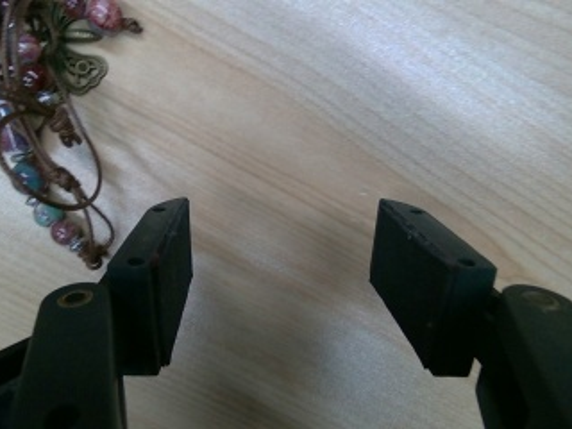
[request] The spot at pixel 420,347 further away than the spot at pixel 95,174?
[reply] No
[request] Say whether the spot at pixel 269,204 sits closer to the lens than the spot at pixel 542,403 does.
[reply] No
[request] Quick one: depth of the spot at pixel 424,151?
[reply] 121 mm or so.
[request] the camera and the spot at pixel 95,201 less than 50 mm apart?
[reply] No
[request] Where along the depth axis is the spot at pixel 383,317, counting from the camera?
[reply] Depth: 128 mm.
